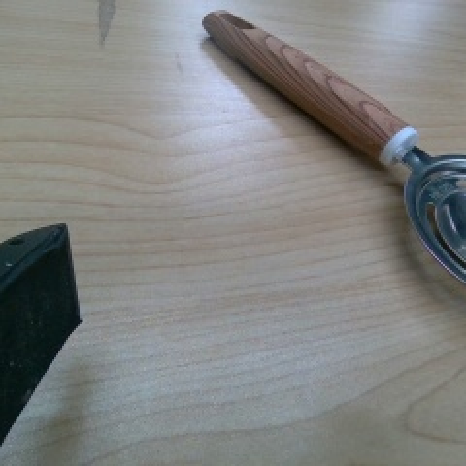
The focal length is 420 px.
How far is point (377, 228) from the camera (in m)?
0.155
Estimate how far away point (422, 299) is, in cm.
13.8
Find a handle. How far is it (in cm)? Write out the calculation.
Location: (356, 117)
Edge pixels: (296, 101), (321, 64)
Apparent size = √((321 − 296)² + (101 − 64)²) = 45 px
True size ≈ 1.9 cm
Depth = focal length × true size ÷ apparent size = 420 × 1.9 ÷ 45 = 17.7 cm
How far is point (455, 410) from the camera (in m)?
0.117
